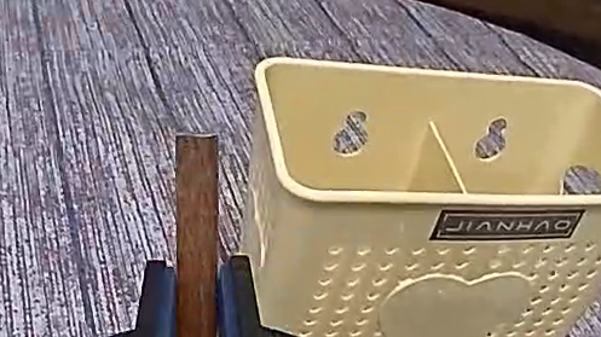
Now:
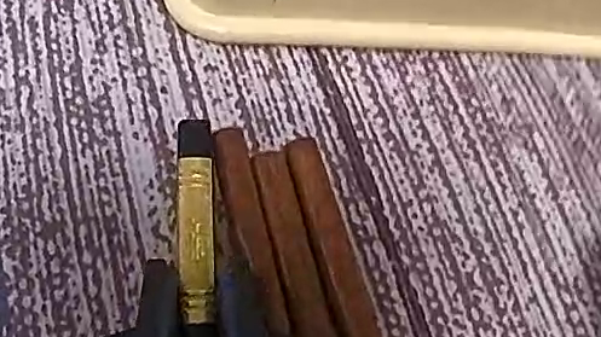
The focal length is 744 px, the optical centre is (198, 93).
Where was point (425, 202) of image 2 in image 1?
out of view
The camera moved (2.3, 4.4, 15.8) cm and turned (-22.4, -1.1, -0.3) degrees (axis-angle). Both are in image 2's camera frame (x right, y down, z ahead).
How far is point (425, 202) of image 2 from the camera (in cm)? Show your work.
Match in image 1: out of view, so can't triangulate
Depth by eye ≈ 14.8 cm
